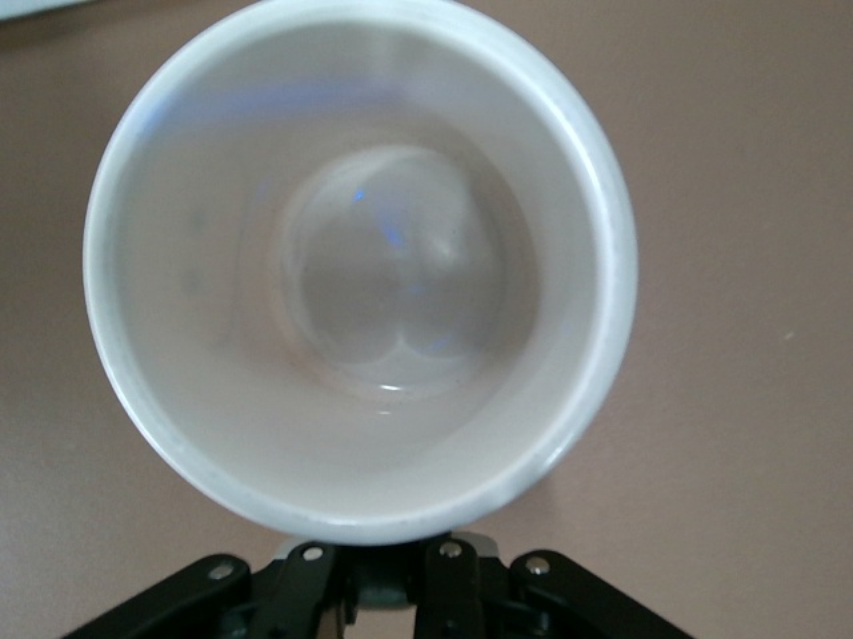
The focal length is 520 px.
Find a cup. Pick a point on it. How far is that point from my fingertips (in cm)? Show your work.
Where the fingertips would meet: at (395, 509), depth ≈ 16.4 cm
Cup: at (360, 252), depth ≈ 17.3 cm
Forward = object depth - fingertip depth = 17.3 - 16.4 = 0.9 cm
Right of the fingertips ≈ -1.2 cm
Down from the fingertips ≈ -8.3 cm
Total distance = sqrt(forward^2 + right^2 + down^2) = sqrt(0.9^2 + (-1.2)^2 + (-8.3)^2) = 8.4 cm
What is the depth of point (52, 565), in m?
0.190
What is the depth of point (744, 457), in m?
0.176
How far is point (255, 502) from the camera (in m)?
0.090
